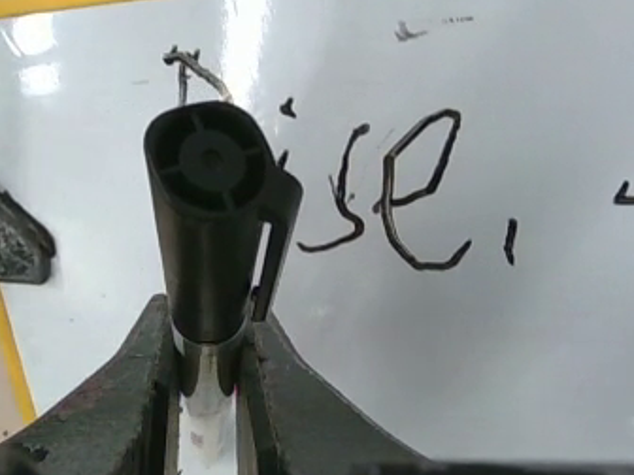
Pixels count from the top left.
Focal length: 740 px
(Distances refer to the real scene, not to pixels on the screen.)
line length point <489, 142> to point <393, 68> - 2.5cm.
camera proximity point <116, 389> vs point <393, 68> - Point <116, 389>.
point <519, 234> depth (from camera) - 16.5cm.
